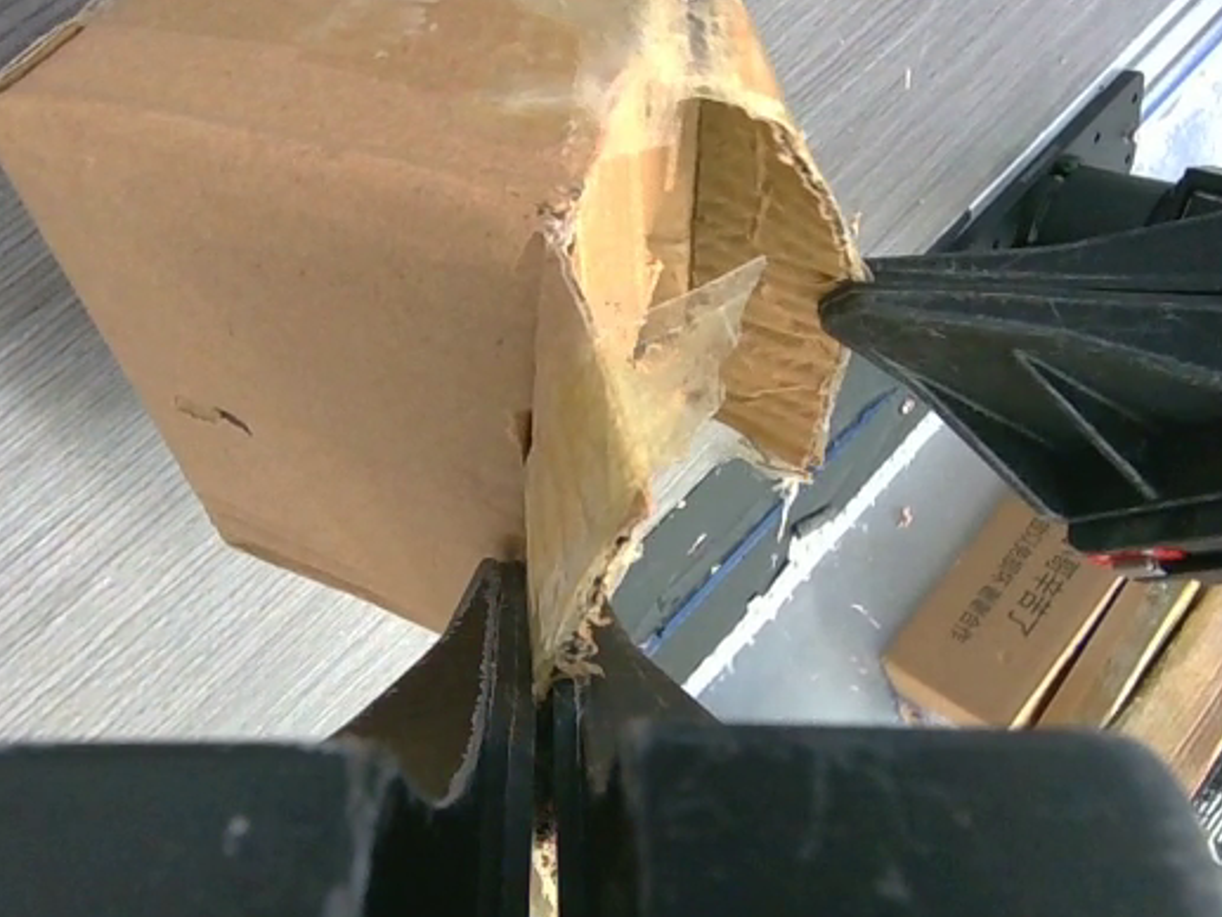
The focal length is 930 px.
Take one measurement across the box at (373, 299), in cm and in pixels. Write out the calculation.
Actual size: about 12.7 cm
Opposite edges: (160, 427), (767, 66)
Size in pixels = sqrt((767 - 160)^2 + (427 - 66)^2) = 706 px
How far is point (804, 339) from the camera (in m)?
0.193
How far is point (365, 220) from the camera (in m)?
0.112
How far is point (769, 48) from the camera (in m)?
0.329
